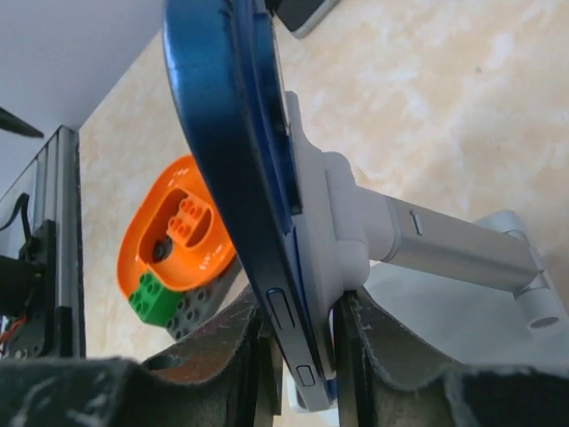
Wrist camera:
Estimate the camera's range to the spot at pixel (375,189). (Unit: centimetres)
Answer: 27 centimetres
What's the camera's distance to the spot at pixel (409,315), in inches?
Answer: 8 inches
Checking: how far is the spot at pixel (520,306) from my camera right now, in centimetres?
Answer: 17 centimetres
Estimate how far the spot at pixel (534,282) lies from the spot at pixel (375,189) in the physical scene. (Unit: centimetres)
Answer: 12 centimetres
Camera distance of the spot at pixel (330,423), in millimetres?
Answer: 233 millimetres
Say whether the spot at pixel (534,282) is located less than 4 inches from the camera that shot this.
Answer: no
